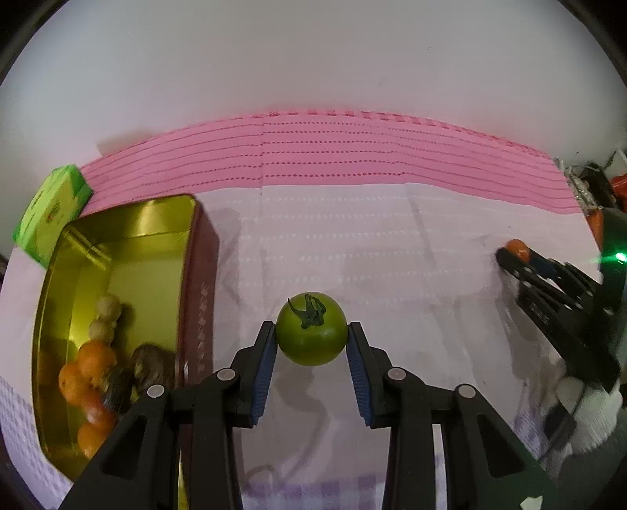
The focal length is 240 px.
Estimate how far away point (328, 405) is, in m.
0.141
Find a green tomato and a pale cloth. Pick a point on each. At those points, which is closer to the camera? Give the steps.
Green tomato: pixel (311, 329), depth ≈ 10.7 cm
Pale cloth: pixel (353, 243), depth ≈ 19.8 cm
Depths: 10.7 < 19.8
Answer: green tomato
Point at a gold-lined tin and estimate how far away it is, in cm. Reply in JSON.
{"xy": [128, 226], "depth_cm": 17.6}
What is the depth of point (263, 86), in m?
0.249
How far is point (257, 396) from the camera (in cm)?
7.3
